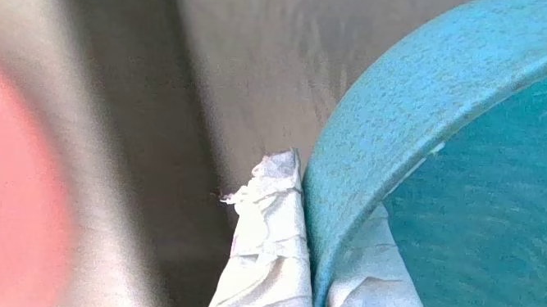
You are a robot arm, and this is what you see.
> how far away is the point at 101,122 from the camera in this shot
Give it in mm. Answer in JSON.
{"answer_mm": 272}
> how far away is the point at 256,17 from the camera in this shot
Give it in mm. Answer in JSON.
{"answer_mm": 465}
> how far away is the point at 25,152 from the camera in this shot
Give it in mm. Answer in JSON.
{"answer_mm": 270}
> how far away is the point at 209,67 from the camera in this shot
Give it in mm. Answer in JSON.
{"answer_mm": 474}
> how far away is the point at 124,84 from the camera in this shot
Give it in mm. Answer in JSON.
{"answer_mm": 310}
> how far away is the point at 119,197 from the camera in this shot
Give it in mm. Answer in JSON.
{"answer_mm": 281}
